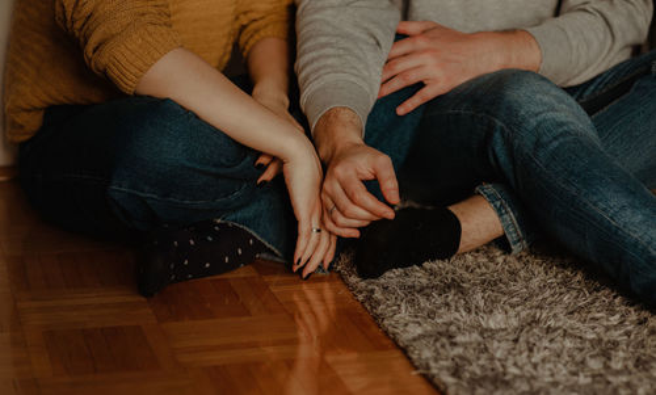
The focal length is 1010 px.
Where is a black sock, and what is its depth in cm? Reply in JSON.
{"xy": [193, 253], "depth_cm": 154.9}
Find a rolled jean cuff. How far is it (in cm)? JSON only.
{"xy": [508, 217], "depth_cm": 164.5}
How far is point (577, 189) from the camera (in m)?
1.48
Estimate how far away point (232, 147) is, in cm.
160.2
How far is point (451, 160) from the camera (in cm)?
174.1
